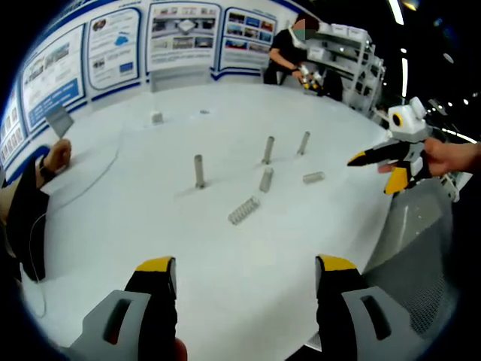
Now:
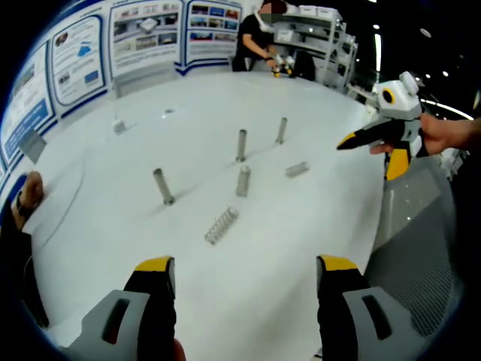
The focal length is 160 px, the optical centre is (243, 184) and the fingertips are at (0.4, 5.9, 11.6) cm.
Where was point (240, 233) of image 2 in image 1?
[259, 220]
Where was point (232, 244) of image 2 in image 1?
[251, 227]
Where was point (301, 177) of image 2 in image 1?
[316, 185]
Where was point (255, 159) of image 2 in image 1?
[278, 163]
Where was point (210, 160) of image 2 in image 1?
[240, 159]
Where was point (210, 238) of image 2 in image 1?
[233, 218]
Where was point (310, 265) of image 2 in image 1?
[312, 264]
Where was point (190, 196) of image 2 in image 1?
[219, 185]
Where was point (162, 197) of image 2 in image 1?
[195, 180]
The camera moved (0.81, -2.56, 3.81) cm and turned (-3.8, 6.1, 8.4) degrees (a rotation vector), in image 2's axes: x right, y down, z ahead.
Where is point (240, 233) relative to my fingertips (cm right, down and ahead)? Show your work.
Match in image 1: (259, 220)
Lens distortion: small
Without the rotation = (259, 220) rotated by (3.8, -6.1, -8.4) degrees = (246, 207)
Shift in y = 207 − 233 = -26 px
Pixels from centre = 207 − 184 = 23 px
Depth = (focal length × move down − pixels from centre × move ahead) ÷ shift = (160 × (-2.56) − 23 × 3.81) ÷ (-26) = (-409.6 − 87.63) ÷ (-26) = -497.23 ÷ (-26) = 19.1 cm
Right of the camera ≈ -0.3 cm
Down from the camera ≈ 6.1 cm
From the fingertips = (right, down, depth) − fingertips = (-0.3, 6.1, 19.1) − (0.4, 5.9, 11.6) = (-0.7, 0.2, 7.5) cm
Between the fingers? no
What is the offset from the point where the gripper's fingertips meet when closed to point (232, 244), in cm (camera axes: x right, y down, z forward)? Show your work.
Match in image 1: (251, 227)
Lens distortion: small
Without the rotation = (251, 227) rotated by (3.8, -6.1, -8.4) degrees = (239, 215)
Shift in y = 215 − 244 = -29 px
Pixels from centre = 215 − 184 = 31 px
Depth = (focal length × move down − pixels from centre × move ahead) ÷ shift = (160 × (-2.56) − 31 × 3.81) ÷ (-29) = (-409.6 − 118.11) ÷ (-29) = -527.71 ÷ (-29) = 18.2 cm
Right of the camera ≈ -1.3 cm
Down from the camera ≈ 7.3 cm
From the fingertips = (right, down, depth) − fingertips = (-1.3, 7.3, 18.2) − (0.4, 5.9, 11.6) = (-1.7, 1.4, 6.6) cm
Between the fingers? no
